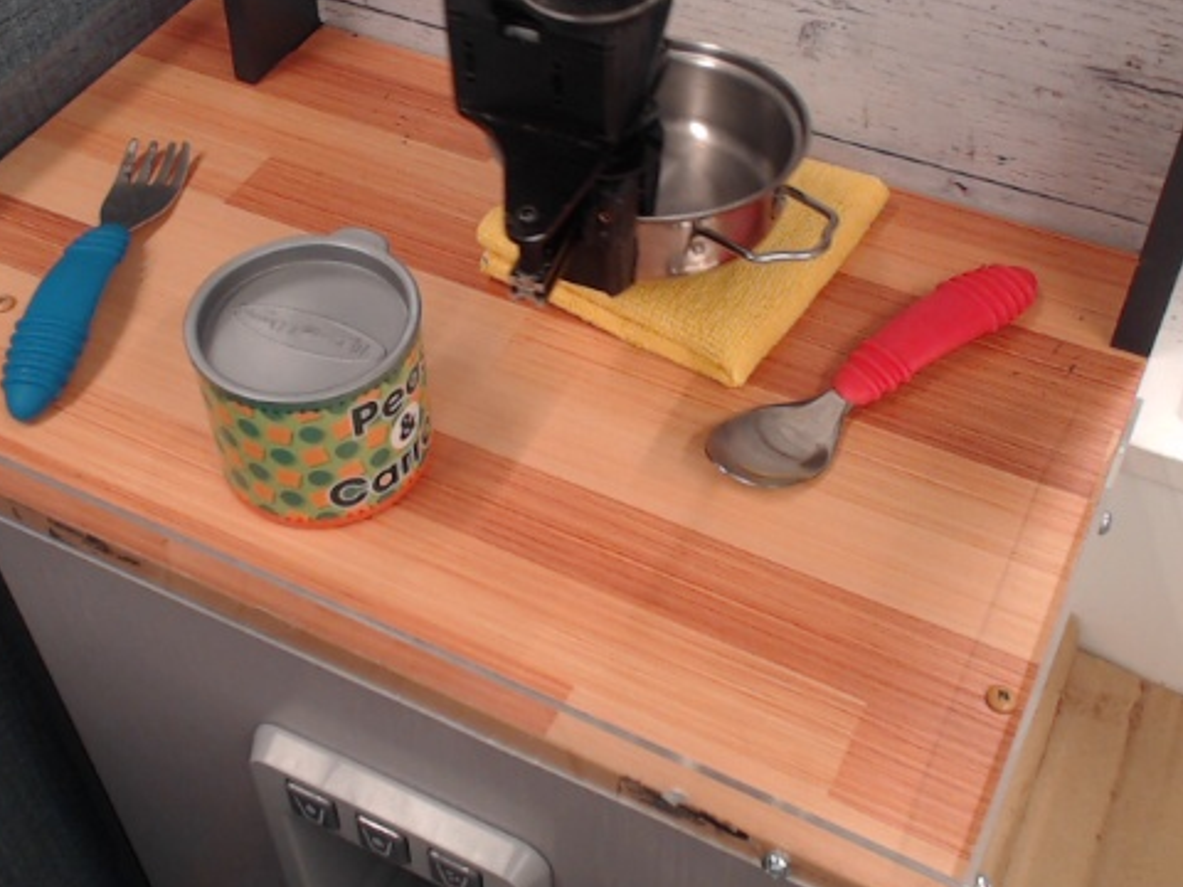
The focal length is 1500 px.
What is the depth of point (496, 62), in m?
0.384
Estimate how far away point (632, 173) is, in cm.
42.8
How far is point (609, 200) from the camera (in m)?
0.399
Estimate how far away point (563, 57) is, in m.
0.375
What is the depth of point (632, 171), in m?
0.427
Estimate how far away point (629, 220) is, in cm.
41.8
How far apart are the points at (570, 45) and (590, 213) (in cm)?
5.2
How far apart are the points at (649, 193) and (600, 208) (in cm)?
3.5
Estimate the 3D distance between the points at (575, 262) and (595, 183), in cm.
4.2
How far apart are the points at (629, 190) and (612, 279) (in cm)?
3.3
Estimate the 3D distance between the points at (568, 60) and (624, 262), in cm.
7.5
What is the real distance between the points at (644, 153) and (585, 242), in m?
0.031
